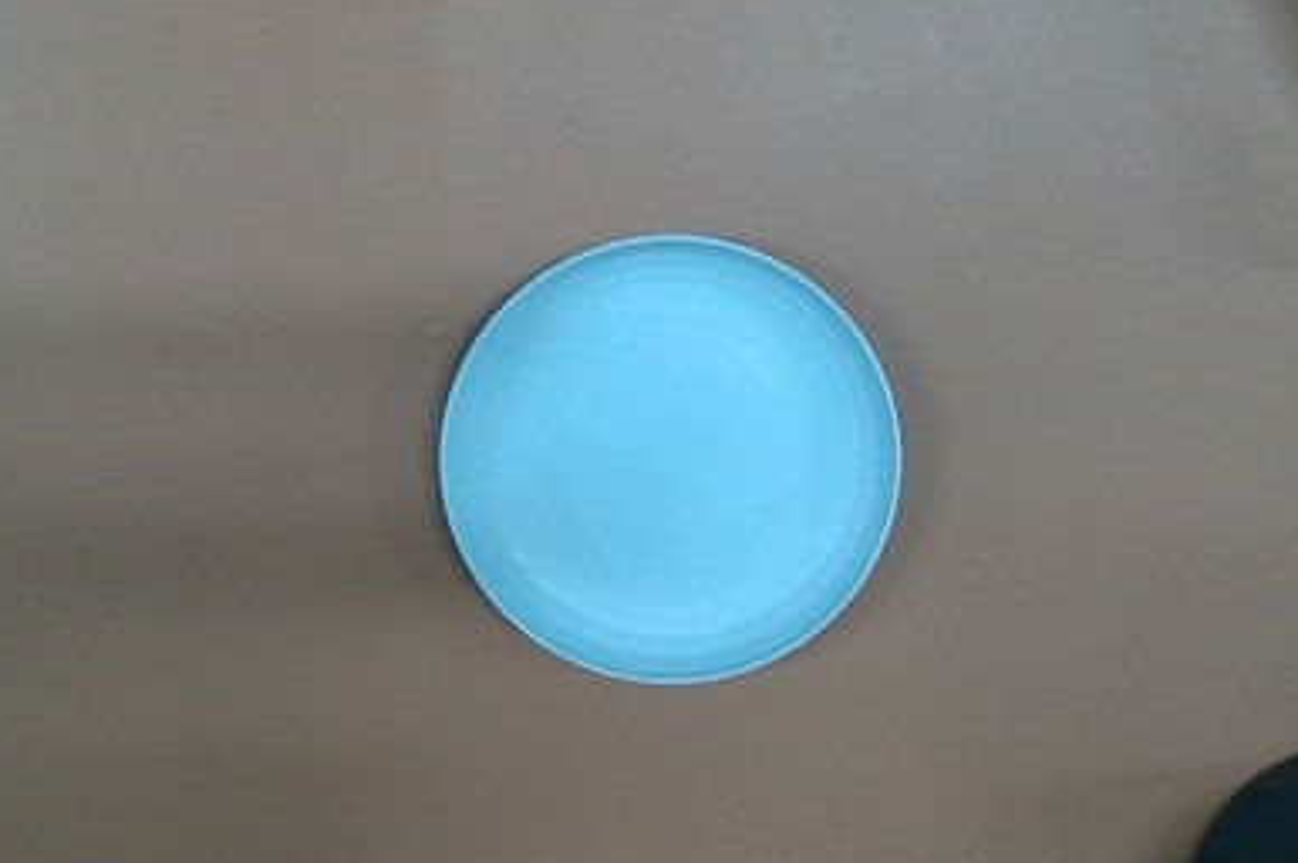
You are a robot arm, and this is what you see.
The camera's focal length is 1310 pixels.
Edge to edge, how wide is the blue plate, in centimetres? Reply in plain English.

About 19.9 centimetres.

